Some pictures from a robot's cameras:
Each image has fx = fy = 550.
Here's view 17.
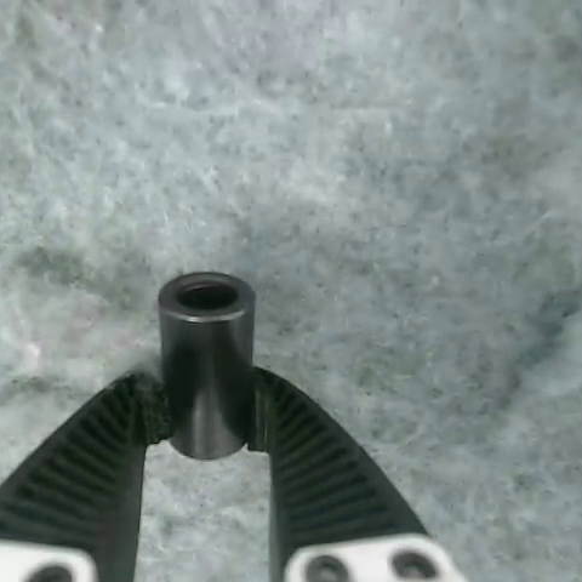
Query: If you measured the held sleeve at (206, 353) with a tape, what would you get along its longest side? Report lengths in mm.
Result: 40
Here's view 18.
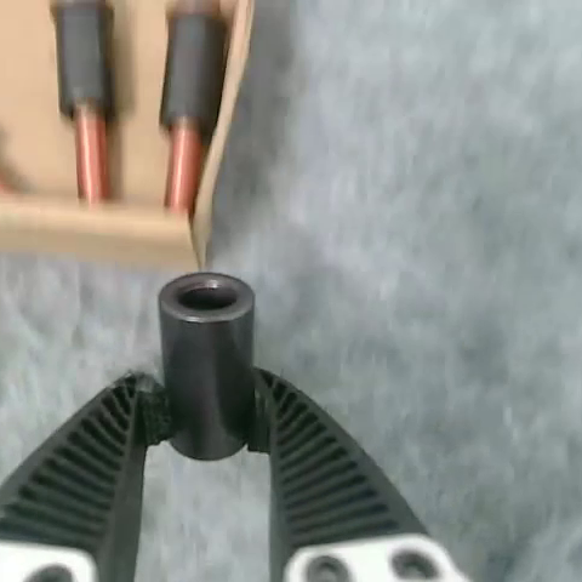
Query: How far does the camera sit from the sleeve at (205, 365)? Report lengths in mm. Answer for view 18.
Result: 106
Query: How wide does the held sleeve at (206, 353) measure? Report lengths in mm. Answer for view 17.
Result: 18
